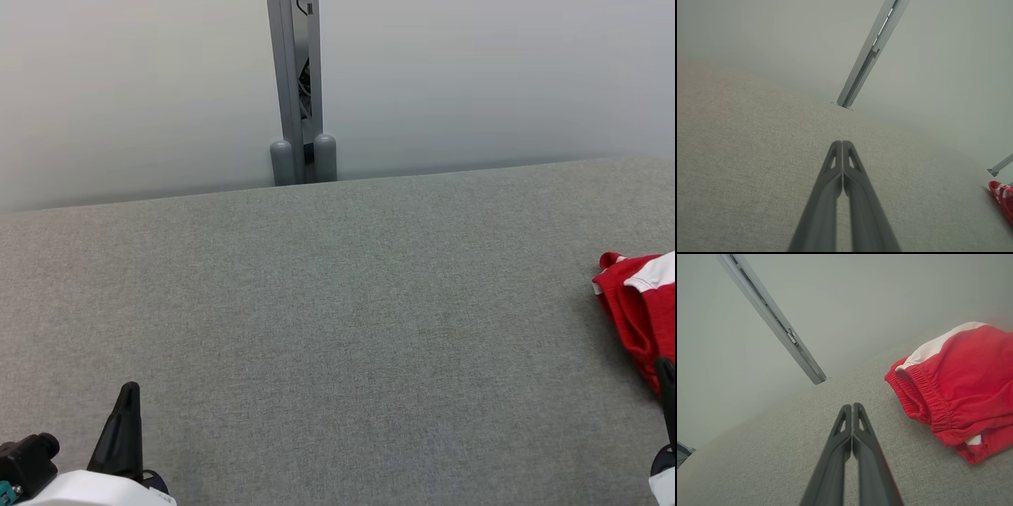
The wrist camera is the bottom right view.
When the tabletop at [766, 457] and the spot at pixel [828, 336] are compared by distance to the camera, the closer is the tabletop at [766, 457].
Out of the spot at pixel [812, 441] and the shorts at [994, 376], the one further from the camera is the spot at pixel [812, 441].
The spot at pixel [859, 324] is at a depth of 0.70 m.
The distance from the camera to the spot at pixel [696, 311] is 0.67 m.
